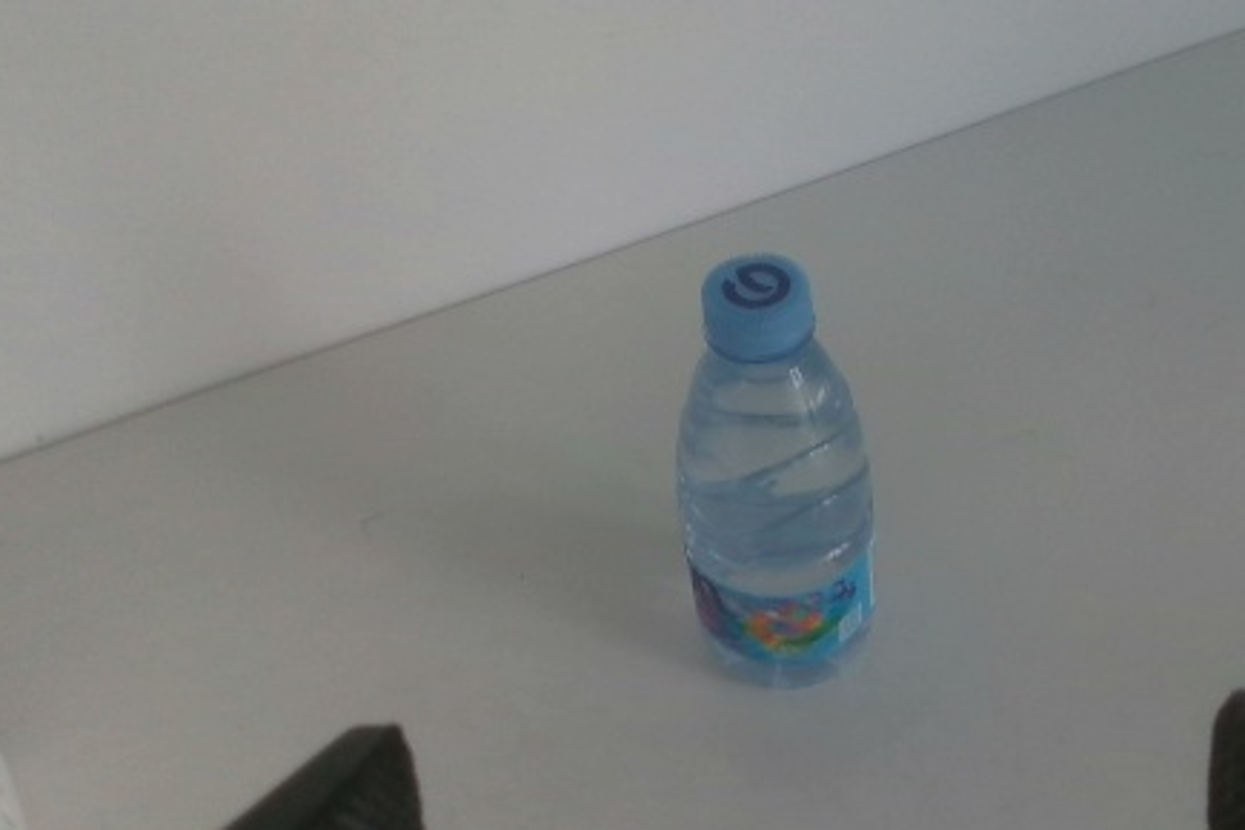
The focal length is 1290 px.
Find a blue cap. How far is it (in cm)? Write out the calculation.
Position in the image: (759, 293)
Opposite edges: (706, 312), (811, 304)
Size in pixels = √((811 - 706)² + (312 - 304)²) = 105 px
Real size ≈ 2.9 cm
Distance = focal length · real size / size in pixels = 1290 · 2.9 / 105 = 35.6 cm
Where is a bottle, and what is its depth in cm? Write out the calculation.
Position in the image: (777, 516)
Opposite edges: (676, 483), (866, 459)
Size in pixels = √((866 - 676)² + (483 - 459)²) = 192 px
Real size ≈ 6.1 cm
Distance = focal length · real size / size in pixels = 1290 · 6.1 / 192 = 41.0 cm
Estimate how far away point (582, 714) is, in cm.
46.4
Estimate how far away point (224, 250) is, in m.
0.56
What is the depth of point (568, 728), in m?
0.46
